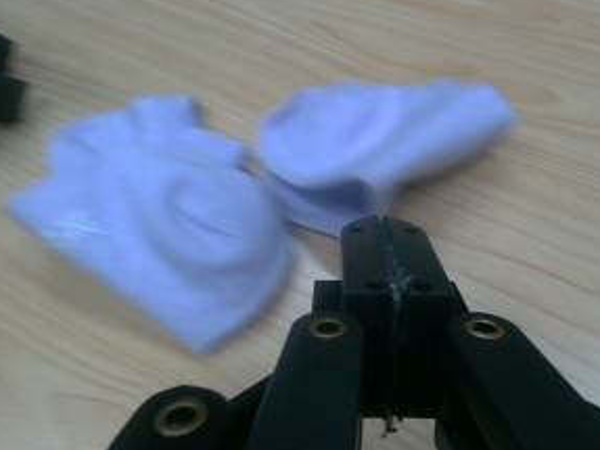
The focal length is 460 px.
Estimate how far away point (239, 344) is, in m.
0.160
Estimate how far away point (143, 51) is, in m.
0.262
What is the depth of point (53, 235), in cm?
17.6
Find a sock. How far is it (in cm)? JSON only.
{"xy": [358, 139], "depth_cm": 17.6}
